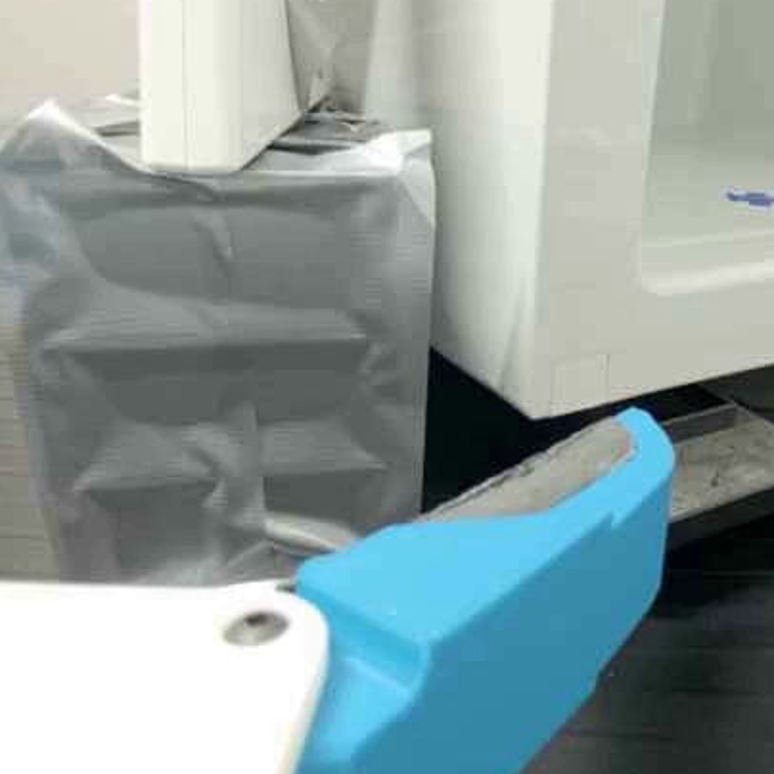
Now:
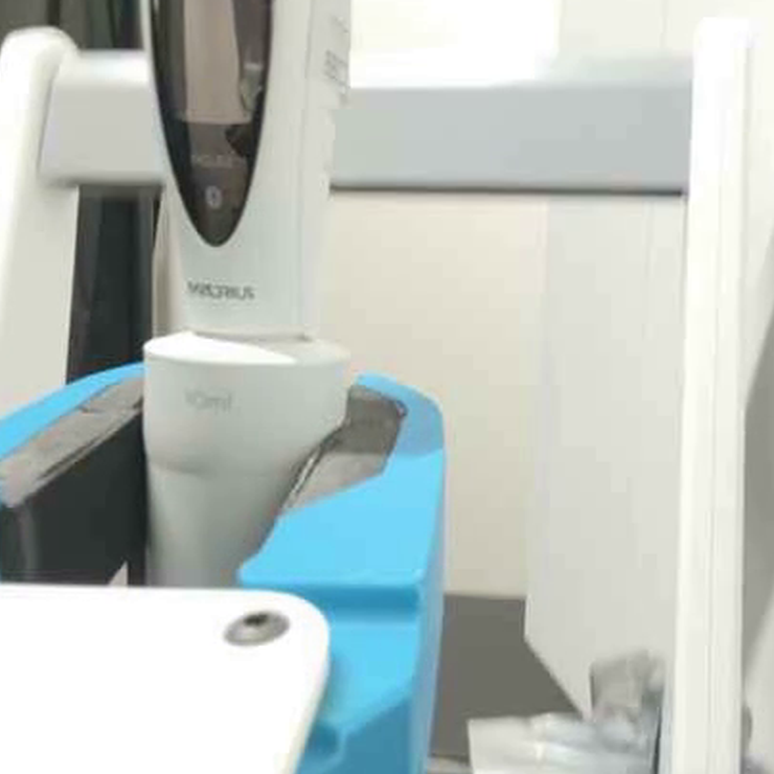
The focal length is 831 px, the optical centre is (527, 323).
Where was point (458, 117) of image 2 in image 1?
out of view
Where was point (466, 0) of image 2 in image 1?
out of view
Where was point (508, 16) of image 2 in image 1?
out of view
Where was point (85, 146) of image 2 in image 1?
out of view
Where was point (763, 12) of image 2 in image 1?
out of view
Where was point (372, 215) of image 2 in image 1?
out of view
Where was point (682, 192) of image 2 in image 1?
out of view
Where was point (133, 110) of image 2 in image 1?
out of view
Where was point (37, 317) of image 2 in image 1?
out of view
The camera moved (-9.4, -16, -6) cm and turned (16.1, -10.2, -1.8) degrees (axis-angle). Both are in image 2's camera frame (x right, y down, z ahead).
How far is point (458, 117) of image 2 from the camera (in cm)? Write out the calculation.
Match in image 1: out of view, so can't triangulate
Depth by eye ~ 30.9 cm
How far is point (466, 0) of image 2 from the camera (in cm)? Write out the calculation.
Match in image 1: out of view, so can't triangulate
Depth by eye ~ 111.8 cm
